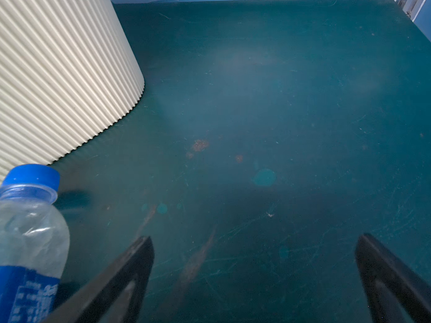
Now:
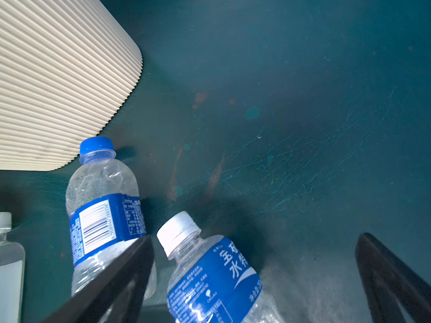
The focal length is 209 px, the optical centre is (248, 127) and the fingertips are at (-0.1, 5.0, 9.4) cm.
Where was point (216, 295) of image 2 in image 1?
out of view
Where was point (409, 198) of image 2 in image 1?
out of view
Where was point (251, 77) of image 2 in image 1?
[268, 134]
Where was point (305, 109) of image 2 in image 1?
[337, 187]
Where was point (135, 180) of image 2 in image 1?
[66, 246]
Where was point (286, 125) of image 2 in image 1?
[310, 204]
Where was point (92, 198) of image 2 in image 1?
out of view
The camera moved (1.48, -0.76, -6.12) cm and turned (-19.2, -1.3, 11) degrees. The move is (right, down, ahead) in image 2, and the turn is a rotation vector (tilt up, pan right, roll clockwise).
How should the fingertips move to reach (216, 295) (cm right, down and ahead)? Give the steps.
Same point in image 1: out of view, so can't triangulate
Depth: about 14.3 cm
Right of the camera: about -2.2 cm
Down from the camera: about 10.8 cm
Offset = (right, down, depth) - fingertips = (-2.2, 10.8, 14.3) - (-0.1, 5.0, 9.4) = (-2.1, 5.8, 4.9) cm
Between the fingers? no
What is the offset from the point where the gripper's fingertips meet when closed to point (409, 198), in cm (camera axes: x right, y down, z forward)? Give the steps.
Same point in image 1: out of view, so can't triangulate
Depth: about 19.6 cm
Right of the camera: about 15.1 cm
Down from the camera: about 6.3 cm
Offset = (right, down, depth) - fingertips = (15.1, 6.3, 19.6) - (-0.1, 5.0, 9.4) = (15.2, 1.3, 10.2) cm
Between the fingers? no
